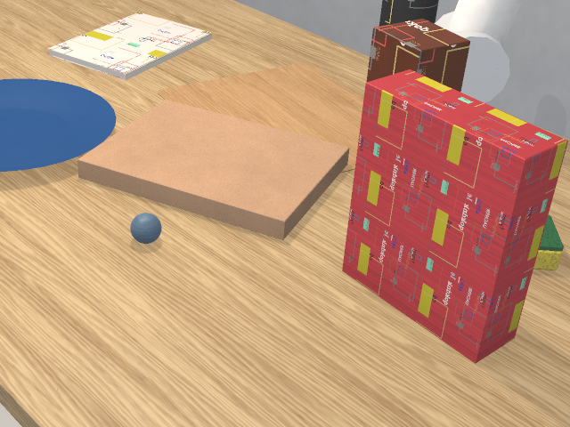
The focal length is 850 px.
Comparing how far pixel [13, 425] and the book seen at [130, 45] are from the camera, the nearer is the book seen at [130, 45].
Of the pair the box seen at [449, 209] and the ball seen at [145, 228], the one farther out is the ball.
The 3D distance between the ball seen at [145, 228] and pixel [37, 127] comes to 29.8 cm.
The range from the camera to pixel [471, 162] is 68.2 cm.
Seen from the camera, pixel [62, 125] lies at a depth of 107.4 cm.
The real-world distance between the box seen at [449, 209] and pixel [125, 113] is approximately 55.2 cm.
Seen from the camera, pixel [204, 152] lies at a depth of 99.3 cm.
